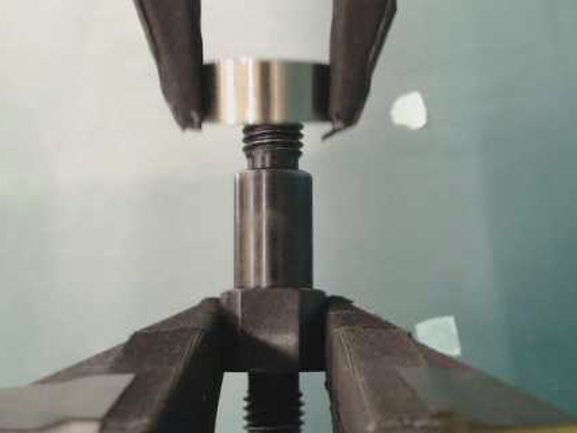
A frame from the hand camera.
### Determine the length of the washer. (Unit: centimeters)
2.2

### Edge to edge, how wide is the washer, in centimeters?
1.1

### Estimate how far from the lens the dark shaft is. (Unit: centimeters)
15.6

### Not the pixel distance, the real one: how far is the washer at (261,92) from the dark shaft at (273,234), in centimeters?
2.5

